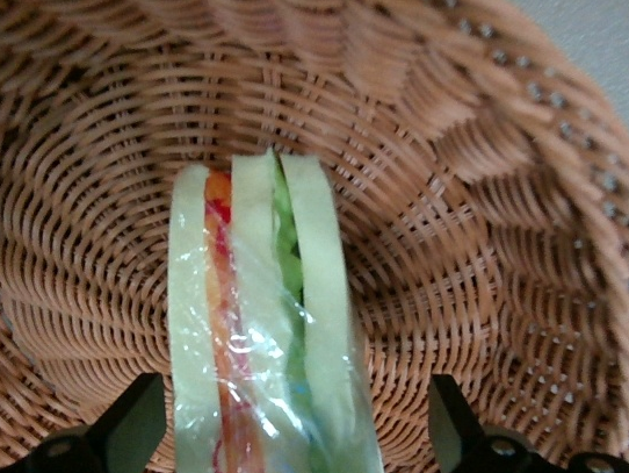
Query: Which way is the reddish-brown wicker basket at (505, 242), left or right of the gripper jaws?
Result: right
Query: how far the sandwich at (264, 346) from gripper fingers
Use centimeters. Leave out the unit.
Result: 5.2
